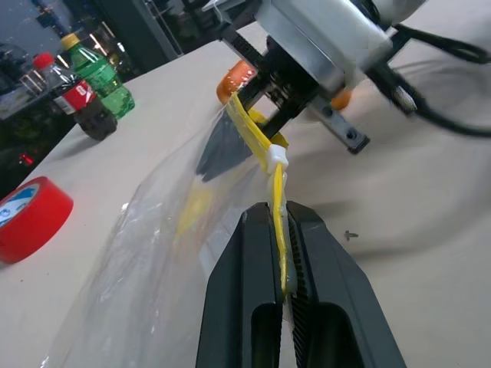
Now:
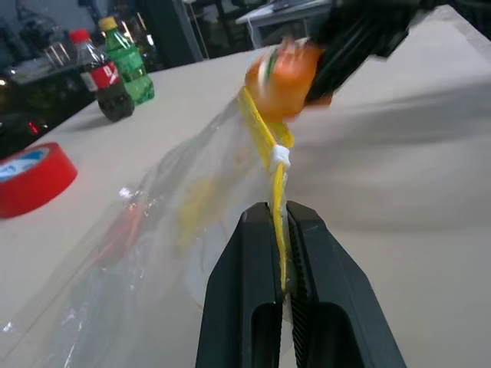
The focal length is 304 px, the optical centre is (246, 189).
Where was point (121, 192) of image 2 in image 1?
[120, 213]
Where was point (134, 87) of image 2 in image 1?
[112, 101]
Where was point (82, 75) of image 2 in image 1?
[56, 100]
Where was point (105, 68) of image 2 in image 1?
[78, 88]
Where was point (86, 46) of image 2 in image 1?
[52, 69]
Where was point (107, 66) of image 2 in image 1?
[79, 85]
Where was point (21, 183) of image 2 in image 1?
[17, 226]
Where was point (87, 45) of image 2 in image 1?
[53, 68]
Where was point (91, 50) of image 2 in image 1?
[59, 73]
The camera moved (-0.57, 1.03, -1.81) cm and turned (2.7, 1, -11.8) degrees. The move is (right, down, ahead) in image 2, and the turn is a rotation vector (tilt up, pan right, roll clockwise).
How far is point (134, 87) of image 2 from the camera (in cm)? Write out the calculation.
Match in image 1: (112, 101)
Lens distortion: small
With the camera's turn undone = (112, 101) rotated by (-2.7, -1, 11.8) degrees = (127, 90)
Parallax in x = 127 - 134 = -7 px, too small to triangulate
Estimated depth ≈ 56.8 cm
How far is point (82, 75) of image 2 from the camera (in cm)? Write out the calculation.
Match in image 1: (56, 100)
Lens distortion: small
With the camera's turn undone = (56, 100) rotated by (-2.7, -1, 11.8) degrees = (72, 77)
Parallax in x = 72 - 82 = -10 px
Pixels from centre = 72 - 246 = -174 px
Depth = (focal length * move right - pixels from centre * move ahead) / parallax = (304 * (-0.57) - (-174) * (-1.81)) / (-10) = (-173.28 - 314.94) / (-10) = -488.22 / (-10) = 48.8 cm
